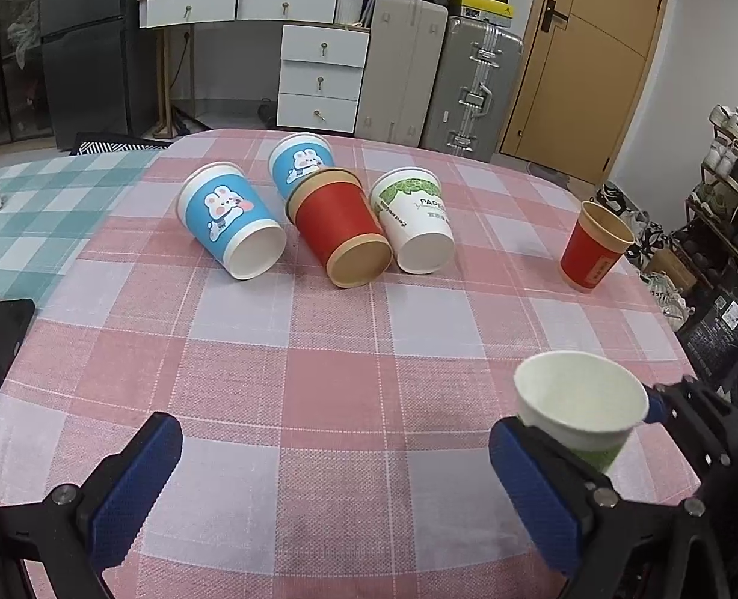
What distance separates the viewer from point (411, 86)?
55.67 inches

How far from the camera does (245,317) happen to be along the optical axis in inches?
10.45

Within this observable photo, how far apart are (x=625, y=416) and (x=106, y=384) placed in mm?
315

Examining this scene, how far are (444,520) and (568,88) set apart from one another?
2570 mm

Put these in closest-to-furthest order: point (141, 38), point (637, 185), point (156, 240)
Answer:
point (156, 240)
point (141, 38)
point (637, 185)

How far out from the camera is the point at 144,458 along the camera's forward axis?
7.8 centimetres

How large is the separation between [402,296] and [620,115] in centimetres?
279.2

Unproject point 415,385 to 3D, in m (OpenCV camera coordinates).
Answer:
(0.033, 0.060, 0.253)

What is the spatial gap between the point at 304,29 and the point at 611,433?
1615mm

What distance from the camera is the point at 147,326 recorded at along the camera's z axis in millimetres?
240

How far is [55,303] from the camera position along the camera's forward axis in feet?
0.755

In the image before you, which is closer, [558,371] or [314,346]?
[558,371]

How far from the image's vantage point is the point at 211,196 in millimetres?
267

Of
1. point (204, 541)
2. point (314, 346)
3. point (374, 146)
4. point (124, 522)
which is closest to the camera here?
point (124, 522)

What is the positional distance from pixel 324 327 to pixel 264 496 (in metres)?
0.133

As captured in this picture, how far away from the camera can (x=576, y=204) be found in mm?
581

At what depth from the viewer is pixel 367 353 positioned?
264 millimetres

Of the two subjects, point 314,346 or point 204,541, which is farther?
point 314,346

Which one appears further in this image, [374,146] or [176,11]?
[176,11]

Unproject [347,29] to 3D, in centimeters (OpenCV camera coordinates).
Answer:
(-6.0, -111.3, 122.4)

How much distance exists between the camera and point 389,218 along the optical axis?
1.075ft

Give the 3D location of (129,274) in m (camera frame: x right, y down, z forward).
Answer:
(-0.206, -0.024, 0.272)

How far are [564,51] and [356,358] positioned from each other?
8.076 ft
